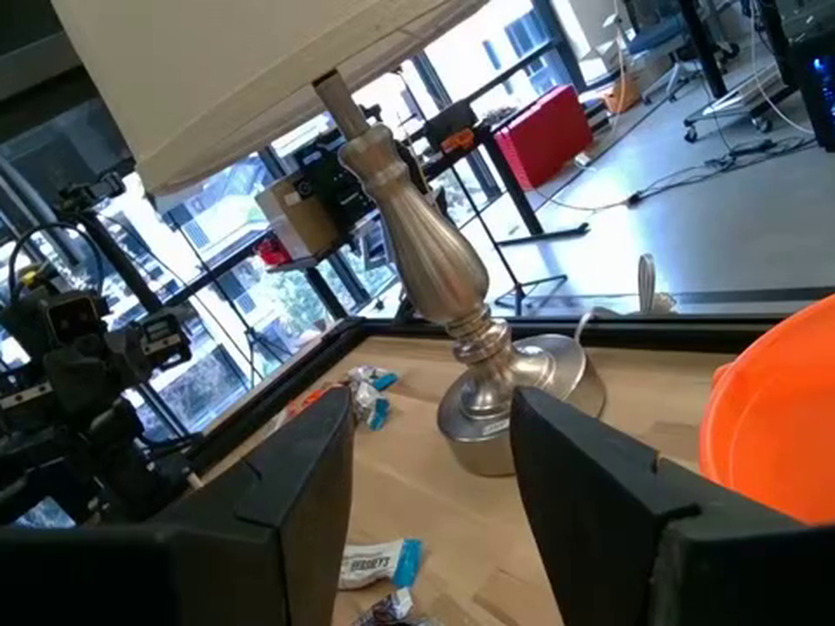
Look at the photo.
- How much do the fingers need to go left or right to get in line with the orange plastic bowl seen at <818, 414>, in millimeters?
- For the fingers to line up with the orange plastic bowl seen at <818, 414>, the hand should shift 144 mm right.
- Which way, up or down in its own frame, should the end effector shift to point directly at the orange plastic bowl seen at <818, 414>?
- In the end effector's frame, pointing straight at the orange plastic bowl seen at <818, 414> requires the gripper to move down.
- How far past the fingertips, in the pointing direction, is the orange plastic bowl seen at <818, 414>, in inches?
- Counting only the direction the gripper points, the orange plastic bowl seen at <818, 414> is ahead of the jaw tips by 3 in.
